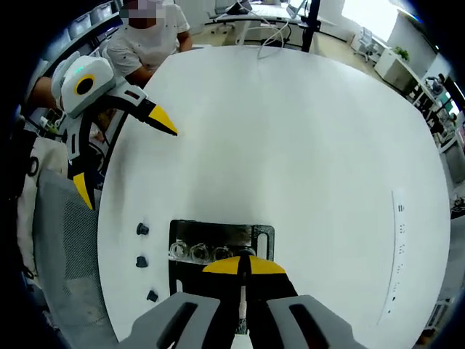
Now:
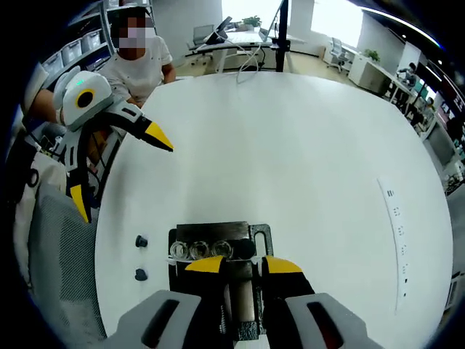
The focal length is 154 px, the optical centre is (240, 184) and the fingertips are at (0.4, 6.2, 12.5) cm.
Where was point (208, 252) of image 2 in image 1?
[208, 256]
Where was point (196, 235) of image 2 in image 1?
[197, 236]
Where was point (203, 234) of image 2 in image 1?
[204, 236]
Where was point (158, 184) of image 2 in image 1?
[161, 169]
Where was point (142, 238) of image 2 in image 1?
[143, 225]
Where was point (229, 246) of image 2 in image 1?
[229, 251]
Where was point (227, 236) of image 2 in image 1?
[229, 241]
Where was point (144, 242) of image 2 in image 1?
[145, 229]
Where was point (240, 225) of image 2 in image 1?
[243, 230]
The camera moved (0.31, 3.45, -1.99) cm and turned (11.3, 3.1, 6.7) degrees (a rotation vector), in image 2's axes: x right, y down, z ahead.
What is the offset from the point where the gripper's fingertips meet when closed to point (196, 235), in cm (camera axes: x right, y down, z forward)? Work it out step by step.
Match in image 1: (197, 236)
Lens distortion: small
Without the rotation = (197, 236) rotated by (-11.3, -3.1, -6.7) degrees = (192, 280)
Disparity in y = 280 - 235 = 45 px
Pixels from centre = 280 - 184 = 96 px
Depth = (focal length * move down - pixels from centre * move ahead) / disparity = (154 * 3.45 - 96 * (-1.99)) / 45 = (531.3 - (-191.04)) / 45 = 722.34 / 45 = 16.1 cm
Right of the camera: about -4.9 cm
Down from the camera: about 5.6 cm
Offset = (right, down, depth) - fingertips = (-4.9, 5.6, 16.1) - (0.4, 6.2, 12.5) = (-5.3, -0.6, 3.6) cm
Between the fingers? no
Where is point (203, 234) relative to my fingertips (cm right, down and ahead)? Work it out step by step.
Match in image 1: (204, 236)
Lens distortion: small
Without the rotation = (204, 236) rotated by (-11.3, -3.1, -6.7) degrees = (200, 279)
Disparity in y = 279 - 234 = 45 px
Pixels from centre = 279 - 184 = 95 px
Depth = (focal length * move down - pixels from centre * move ahead) / disparity = (154 * 3.45 - 95 * (-1.99)) / 45 = (531.3 - (-189.05)) / 45 = 720.35 / 45 = 16.0 cm
Right of the camera: about -4.0 cm
Down from the camera: about 5.5 cm
Offset = (right, down, depth) - fingertips = (-4.0, 5.5, 16.0) - (0.4, 6.2, 12.5) = (-4.4, -0.7, 3.5) cm
Between the fingers? no
